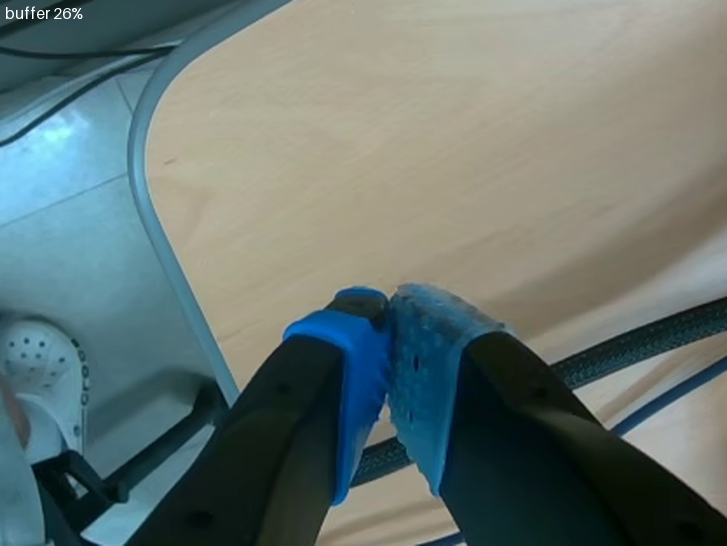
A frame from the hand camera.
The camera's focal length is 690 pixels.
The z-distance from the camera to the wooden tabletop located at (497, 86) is 25.8 centimeters.
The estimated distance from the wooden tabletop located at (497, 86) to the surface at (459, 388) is 17.9 centimeters.
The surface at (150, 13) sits 60.6 centimeters from the camera.
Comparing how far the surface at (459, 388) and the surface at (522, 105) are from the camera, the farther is the surface at (522, 105).
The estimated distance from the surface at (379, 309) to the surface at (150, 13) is 57.3 centimeters.
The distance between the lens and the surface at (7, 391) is 67.5 centimeters.
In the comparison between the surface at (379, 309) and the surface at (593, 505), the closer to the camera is the surface at (593, 505).
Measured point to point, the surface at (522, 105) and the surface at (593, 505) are 21.0 centimeters apart.
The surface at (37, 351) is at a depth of 97.8 centimeters.
